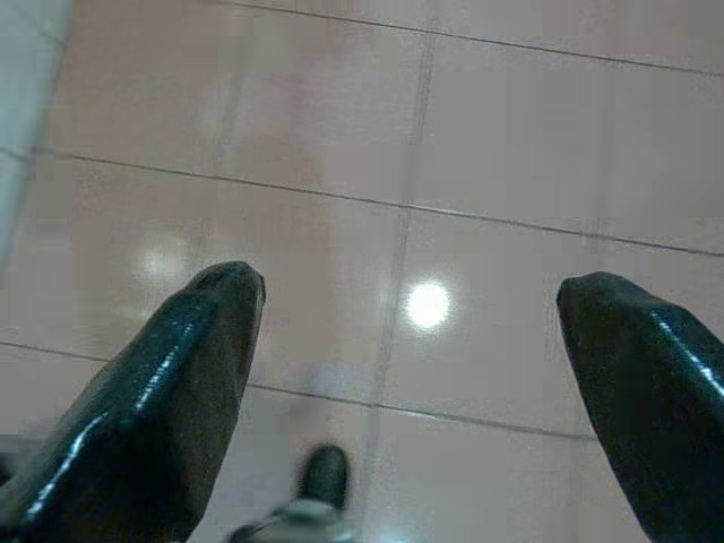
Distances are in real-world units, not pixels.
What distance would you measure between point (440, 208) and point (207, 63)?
1.509 ft

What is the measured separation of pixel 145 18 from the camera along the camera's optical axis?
797 mm

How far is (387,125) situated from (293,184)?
182 millimetres

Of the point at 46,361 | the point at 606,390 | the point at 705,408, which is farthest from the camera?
the point at 46,361

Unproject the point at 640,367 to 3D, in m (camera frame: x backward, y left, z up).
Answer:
(-0.072, -0.044, -0.016)

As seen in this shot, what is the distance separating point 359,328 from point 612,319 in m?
0.61

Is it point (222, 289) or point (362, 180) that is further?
point (362, 180)

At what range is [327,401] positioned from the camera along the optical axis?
664 millimetres

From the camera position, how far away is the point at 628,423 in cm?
7.6

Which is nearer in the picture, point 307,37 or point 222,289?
point 222,289

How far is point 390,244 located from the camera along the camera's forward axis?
0.71 metres

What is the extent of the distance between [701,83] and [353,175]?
2.119ft

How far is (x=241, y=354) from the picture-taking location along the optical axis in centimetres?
8.6

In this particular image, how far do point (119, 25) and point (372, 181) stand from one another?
52.0 cm

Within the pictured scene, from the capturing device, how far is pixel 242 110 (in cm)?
75.3

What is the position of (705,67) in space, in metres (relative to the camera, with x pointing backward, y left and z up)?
(-0.822, -0.611, 0.351)

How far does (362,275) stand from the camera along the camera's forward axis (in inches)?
27.64

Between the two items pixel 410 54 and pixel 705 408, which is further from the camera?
pixel 410 54

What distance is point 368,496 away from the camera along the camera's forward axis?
2.092 feet

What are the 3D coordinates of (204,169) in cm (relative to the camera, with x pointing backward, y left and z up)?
(-72.7, 24.7, 15.1)

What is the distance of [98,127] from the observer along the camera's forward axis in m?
0.75

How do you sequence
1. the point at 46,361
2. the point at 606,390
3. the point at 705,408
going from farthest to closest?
1. the point at 46,361
2. the point at 606,390
3. the point at 705,408

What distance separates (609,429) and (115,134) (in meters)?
0.83
